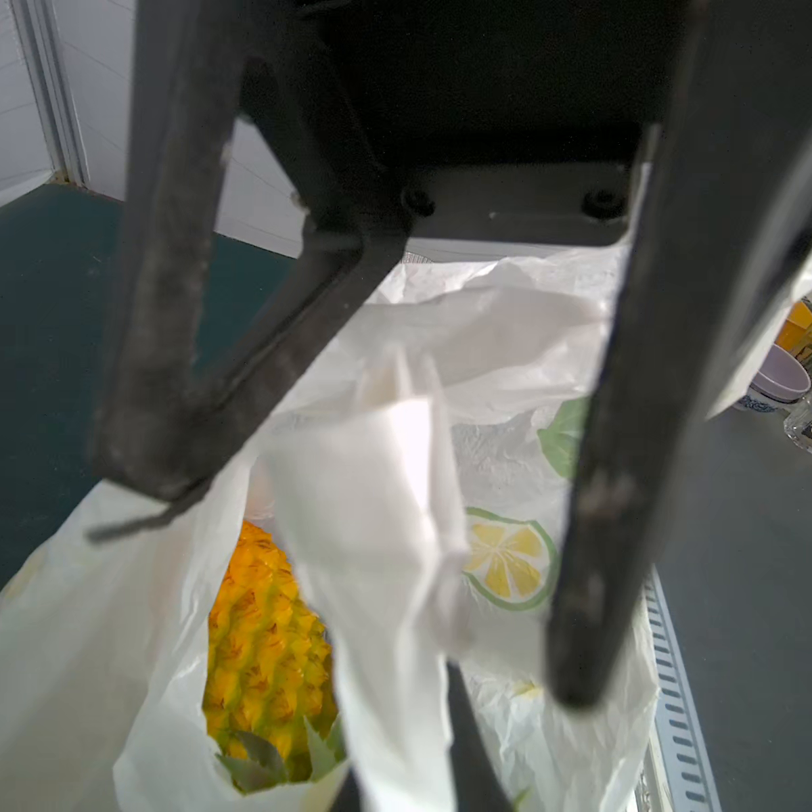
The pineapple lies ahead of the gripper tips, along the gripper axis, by 95mm.
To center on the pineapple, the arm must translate left.
